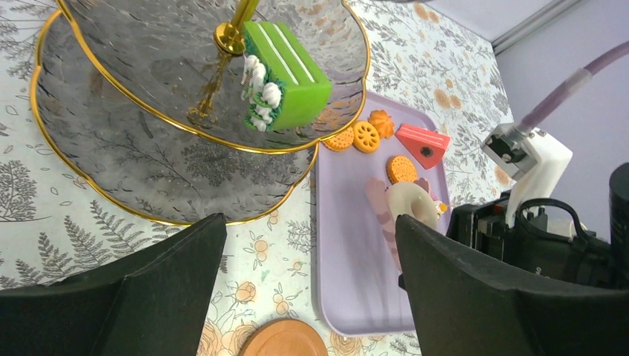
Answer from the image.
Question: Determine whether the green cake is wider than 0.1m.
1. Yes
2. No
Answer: 2. No

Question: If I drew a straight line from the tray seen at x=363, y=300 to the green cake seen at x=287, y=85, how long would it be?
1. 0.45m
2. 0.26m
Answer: 2. 0.26m

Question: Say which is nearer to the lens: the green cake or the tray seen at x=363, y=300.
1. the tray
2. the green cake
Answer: 2. the green cake

